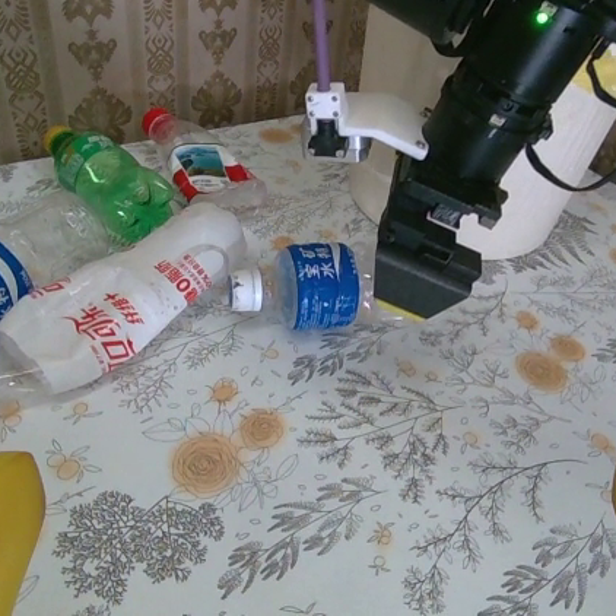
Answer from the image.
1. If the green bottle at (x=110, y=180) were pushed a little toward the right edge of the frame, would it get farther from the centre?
no
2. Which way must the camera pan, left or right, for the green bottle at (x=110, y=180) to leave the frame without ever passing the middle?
right
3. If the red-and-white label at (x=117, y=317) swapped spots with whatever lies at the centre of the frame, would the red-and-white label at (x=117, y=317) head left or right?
right
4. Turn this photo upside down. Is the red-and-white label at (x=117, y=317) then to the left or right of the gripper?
right
